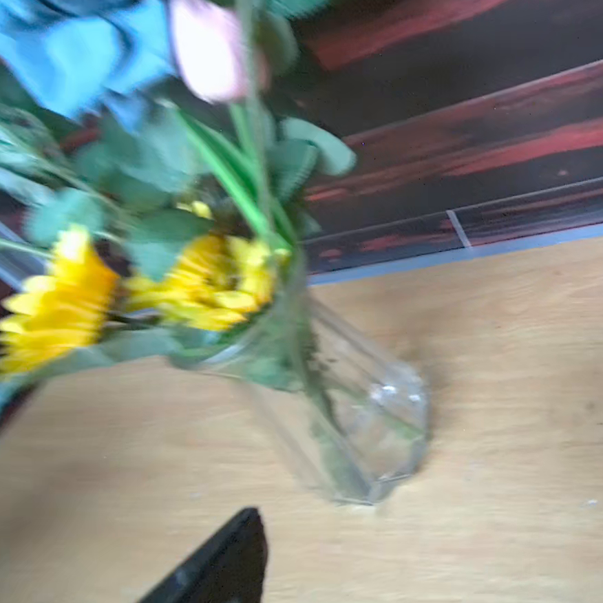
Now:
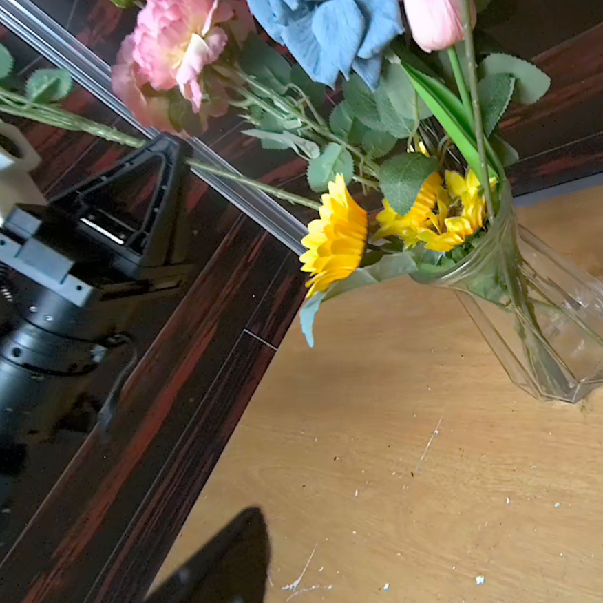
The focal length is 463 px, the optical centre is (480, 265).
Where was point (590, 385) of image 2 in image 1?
[391, 482]
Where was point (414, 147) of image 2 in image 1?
[185, 205]
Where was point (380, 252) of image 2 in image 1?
[127, 327]
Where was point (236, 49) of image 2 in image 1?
out of view
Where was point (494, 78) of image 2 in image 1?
[292, 143]
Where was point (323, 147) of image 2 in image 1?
[58, 192]
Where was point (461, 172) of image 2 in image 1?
[247, 239]
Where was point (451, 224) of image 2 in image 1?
[226, 298]
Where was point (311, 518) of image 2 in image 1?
out of view
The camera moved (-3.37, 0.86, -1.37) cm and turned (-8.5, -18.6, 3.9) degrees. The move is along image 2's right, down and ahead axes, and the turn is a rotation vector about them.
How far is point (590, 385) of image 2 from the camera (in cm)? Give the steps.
In image 1: (391, 482)
Lens distortion: small, but non-square pixels can throw off triangulation
Depth by eye: about 38.8 cm
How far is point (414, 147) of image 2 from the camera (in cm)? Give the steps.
In image 1: (185, 205)
Lens distortion: small, but non-square pixels can throw off triangulation
Depth by eye: about 30.9 cm
